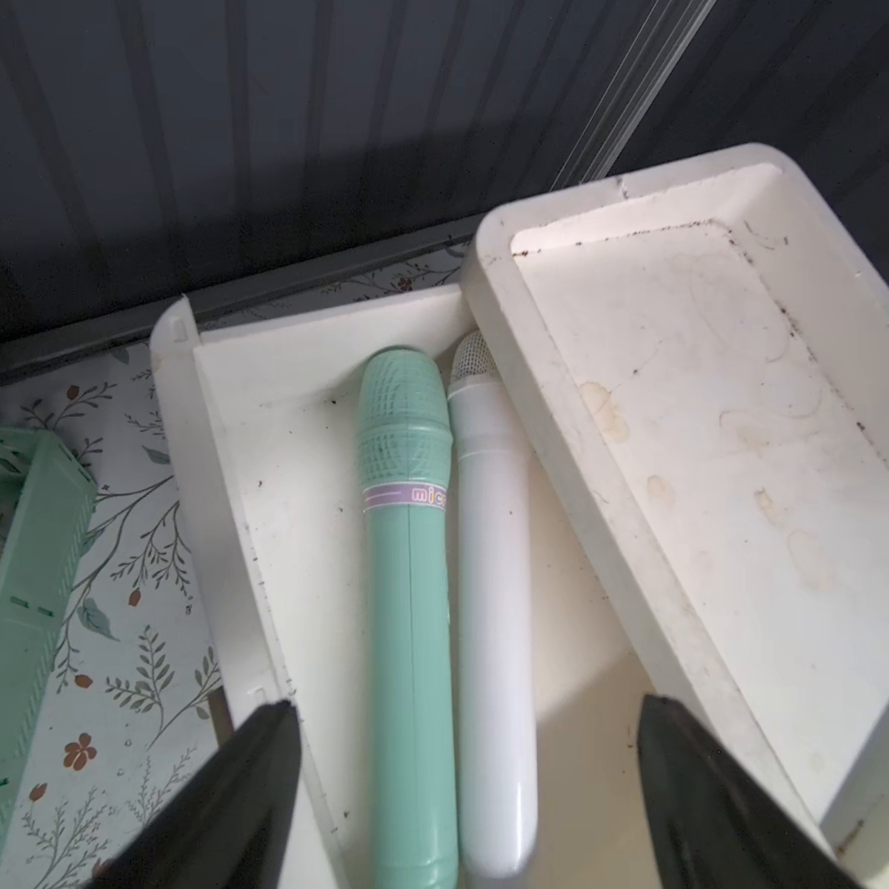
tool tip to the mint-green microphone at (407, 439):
11.3 centimeters.
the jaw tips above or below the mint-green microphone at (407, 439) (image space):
Below.
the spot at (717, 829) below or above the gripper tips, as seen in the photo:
Below.
